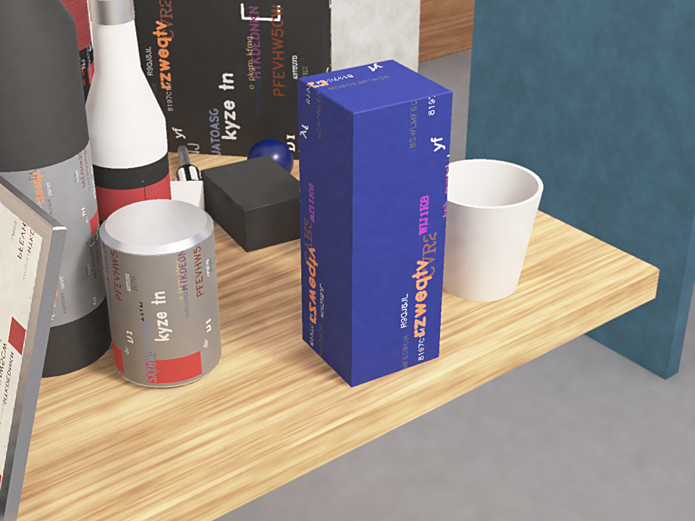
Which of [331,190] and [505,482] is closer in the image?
[331,190]

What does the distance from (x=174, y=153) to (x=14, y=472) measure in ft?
1.763

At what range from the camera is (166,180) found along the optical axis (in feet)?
2.726

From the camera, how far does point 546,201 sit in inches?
91.69

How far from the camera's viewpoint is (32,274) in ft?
1.926

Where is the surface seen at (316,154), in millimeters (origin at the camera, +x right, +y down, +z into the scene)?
(-20, -68, 726)

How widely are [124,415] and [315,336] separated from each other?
5.65 inches

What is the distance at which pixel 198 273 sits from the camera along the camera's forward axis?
2.409ft

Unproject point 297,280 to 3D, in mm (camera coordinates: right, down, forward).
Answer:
(-40, 16, 894)

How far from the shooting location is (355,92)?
70.0 centimetres

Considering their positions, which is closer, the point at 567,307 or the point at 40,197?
the point at 40,197

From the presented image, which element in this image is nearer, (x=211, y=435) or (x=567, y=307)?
(x=211, y=435)

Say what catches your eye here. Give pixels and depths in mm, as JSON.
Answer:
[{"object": "box", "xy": [373, 216], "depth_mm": 713}, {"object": "can", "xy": [161, 292], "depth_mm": 726}]

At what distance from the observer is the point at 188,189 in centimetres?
95.9

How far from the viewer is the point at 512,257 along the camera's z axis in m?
0.849

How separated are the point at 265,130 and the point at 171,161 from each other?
0.096 meters

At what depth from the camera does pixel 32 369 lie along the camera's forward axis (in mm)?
595

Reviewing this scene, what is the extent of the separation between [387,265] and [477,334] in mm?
124
